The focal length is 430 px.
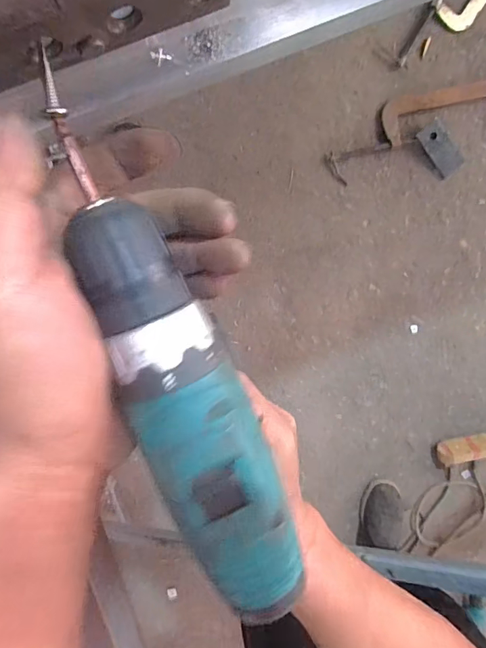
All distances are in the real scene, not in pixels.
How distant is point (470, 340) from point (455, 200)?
354 mm

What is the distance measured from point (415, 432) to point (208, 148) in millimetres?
888

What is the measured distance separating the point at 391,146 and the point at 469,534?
104.4 centimetres

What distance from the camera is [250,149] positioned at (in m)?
0.992

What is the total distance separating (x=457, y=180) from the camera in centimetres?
105.0

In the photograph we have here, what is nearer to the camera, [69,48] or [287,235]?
[69,48]

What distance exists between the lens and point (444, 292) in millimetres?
1082

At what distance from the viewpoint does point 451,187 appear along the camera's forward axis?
1.049 m

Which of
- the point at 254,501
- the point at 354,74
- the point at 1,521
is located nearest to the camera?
the point at 1,521

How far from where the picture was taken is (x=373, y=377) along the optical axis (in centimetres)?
110.8

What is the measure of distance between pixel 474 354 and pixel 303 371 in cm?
44.7

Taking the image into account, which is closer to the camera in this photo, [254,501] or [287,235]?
[254,501]

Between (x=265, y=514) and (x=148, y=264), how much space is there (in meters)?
0.109

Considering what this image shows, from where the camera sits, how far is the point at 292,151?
99.8 centimetres

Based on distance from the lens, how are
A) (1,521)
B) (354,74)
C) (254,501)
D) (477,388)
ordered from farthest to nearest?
(477,388)
(354,74)
(254,501)
(1,521)

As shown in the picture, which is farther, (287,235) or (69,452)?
(287,235)

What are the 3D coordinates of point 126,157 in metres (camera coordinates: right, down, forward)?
(-0.051, -0.073, 0.189)

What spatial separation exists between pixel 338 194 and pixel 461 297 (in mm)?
407

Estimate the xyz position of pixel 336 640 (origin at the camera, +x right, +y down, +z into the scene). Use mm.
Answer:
(56, 192, 261)

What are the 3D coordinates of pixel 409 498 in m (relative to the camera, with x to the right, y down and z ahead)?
(0.446, 0.467, 1.157)

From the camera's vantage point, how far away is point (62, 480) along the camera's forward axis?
15.6 centimetres

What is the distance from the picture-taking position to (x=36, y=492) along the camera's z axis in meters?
0.148

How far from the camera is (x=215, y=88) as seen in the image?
0.963 m
